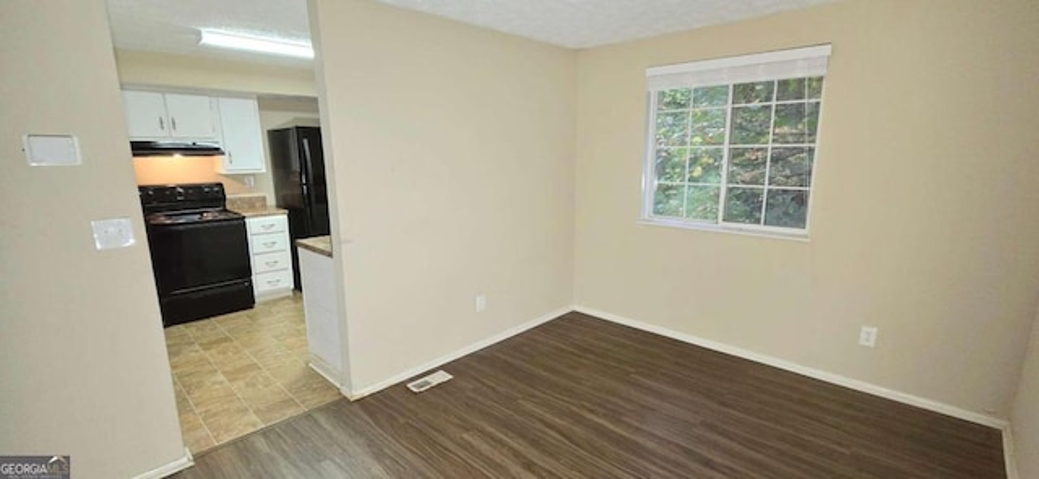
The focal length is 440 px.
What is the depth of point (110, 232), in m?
1.813
